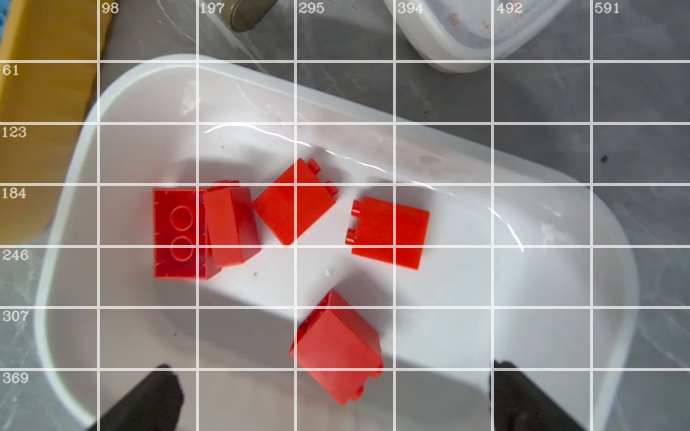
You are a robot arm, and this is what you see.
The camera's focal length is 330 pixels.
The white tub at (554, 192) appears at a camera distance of 152mm.
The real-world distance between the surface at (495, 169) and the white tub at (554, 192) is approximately 28mm.
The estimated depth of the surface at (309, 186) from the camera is 188mm.
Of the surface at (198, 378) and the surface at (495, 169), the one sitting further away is the surface at (198, 378).
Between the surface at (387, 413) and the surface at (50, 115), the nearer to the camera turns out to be the surface at (50, 115).
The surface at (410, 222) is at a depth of 189mm.
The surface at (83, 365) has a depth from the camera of 155mm.
